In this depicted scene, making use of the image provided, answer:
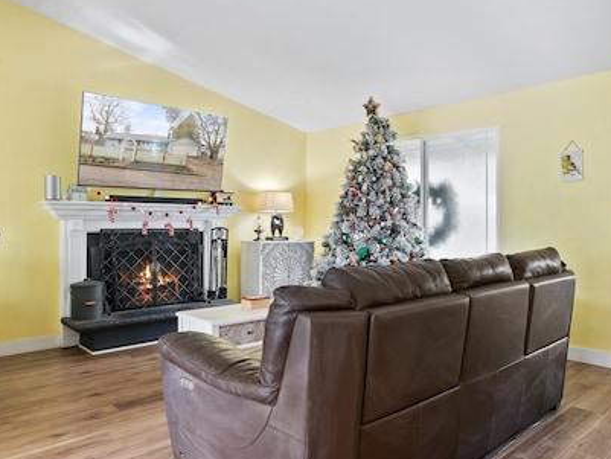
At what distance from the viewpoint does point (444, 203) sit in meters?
4.89

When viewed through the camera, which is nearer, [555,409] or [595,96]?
[555,409]

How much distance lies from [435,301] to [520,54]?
278 centimetres

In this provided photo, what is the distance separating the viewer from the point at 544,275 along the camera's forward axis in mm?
2563

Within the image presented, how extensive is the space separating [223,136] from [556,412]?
4.20 m

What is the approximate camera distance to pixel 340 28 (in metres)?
3.85

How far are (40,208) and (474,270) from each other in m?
3.89

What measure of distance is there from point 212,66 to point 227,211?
1516 millimetres

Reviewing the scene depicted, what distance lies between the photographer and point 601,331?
12.1 feet

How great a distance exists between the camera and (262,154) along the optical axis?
5.95m

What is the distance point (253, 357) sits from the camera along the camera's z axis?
1927 mm

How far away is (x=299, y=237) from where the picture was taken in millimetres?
5932

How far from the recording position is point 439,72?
4.19m

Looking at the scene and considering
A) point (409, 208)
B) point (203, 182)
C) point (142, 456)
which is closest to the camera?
point (142, 456)

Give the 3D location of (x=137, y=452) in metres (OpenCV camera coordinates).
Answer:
(-0.82, 1.10, 2.44)

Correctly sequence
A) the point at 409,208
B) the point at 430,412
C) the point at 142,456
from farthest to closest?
the point at 409,208 → the point at 142,456 → the point at 430,412

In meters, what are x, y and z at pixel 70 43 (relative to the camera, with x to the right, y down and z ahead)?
(-2.13, -1.70, 4.58)

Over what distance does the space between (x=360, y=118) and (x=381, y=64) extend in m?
1.21

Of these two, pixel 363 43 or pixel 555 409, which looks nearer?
pixel 555 409

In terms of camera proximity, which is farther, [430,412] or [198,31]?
[198,31]

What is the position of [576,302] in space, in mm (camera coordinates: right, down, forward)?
(2246, 605, 3820)

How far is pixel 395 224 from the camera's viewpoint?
14.1 feet

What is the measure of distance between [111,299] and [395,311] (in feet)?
12.4
